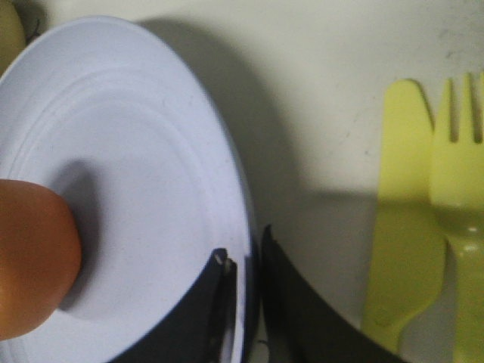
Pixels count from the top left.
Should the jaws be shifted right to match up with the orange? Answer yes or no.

no

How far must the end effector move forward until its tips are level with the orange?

about 4.5 cm

